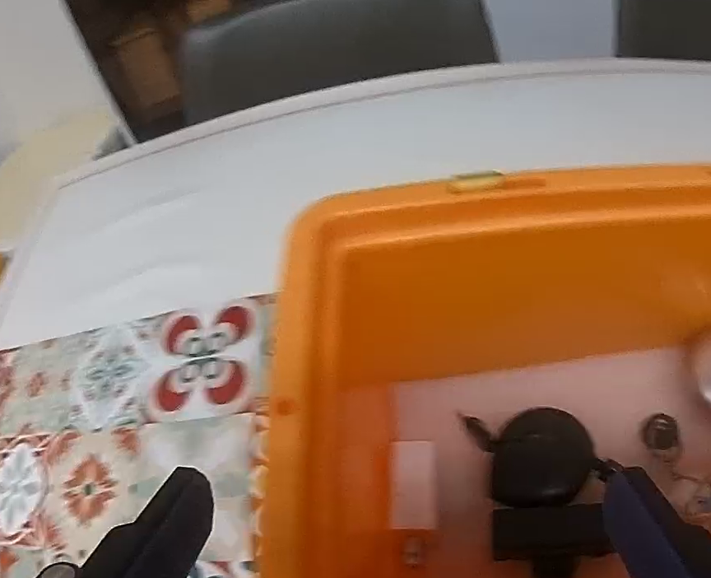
The Euclidean distance from the surface at (539, 309) to the surface at (85, 197) measures 563 mm.
For the surface at (616, 428) versus the surface at (693, 88), closer to the camera is the surface at (616, 428).
The surface at (85, 197) is at a depth of 573 mm.
